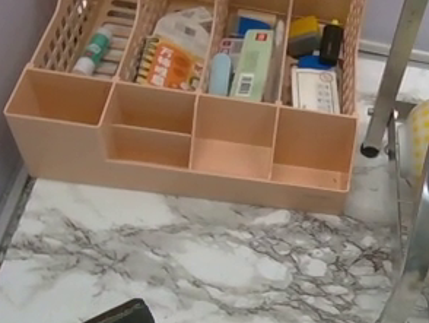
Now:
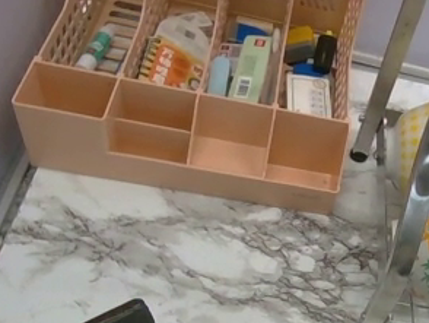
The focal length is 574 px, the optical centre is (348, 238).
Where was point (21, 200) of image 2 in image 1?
[21, 213]
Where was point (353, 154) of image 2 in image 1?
[364, 149]
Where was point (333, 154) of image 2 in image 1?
[342, 150]
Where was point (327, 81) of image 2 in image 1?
[334, 73]
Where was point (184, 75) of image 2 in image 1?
[185, 74]
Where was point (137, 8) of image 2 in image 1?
[134, 6]
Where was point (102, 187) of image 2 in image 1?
[104, 196]
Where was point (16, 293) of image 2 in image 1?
[18, 311]
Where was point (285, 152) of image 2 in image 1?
[291, 151]
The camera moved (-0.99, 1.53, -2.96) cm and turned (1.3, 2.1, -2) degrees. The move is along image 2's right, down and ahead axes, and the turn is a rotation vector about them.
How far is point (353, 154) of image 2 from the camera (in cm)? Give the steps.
Match in image 1: (364, 149)
Lens distortion: small
Without the rotation = (364, 149) rotated by (-1.3, -2.1, 2) degrees = (346, 163)
Shift in y = 163 - 154 = 9 px, too small to triangulate
Depth by eye ~ 71.8 cm
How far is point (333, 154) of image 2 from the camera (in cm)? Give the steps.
Match in image 1: (342, 150)
Lens distortion: small
Without the rotation = (342, 150) rotated by (-1.3, -2.1, 2) degrees = (324, 163)
Shift in x = 324 - 333 = -9 px, too small to triangulate
Depth by eye ~ 65.2 cm
